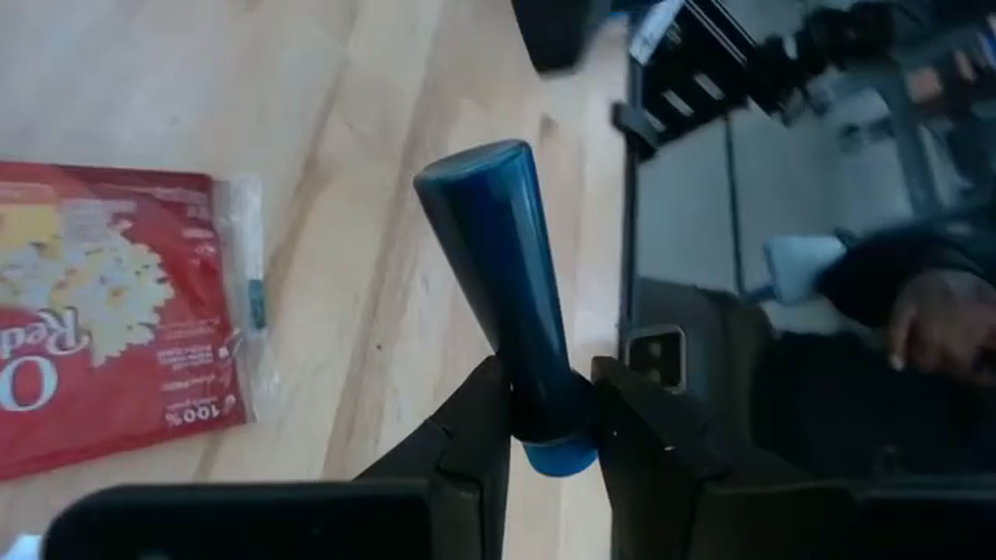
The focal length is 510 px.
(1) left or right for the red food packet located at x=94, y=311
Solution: Easy: left.
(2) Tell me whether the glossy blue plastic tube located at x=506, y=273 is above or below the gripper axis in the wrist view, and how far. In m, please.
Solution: 0.028 m up in the tool frame.
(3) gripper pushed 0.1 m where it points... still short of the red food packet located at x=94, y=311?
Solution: no
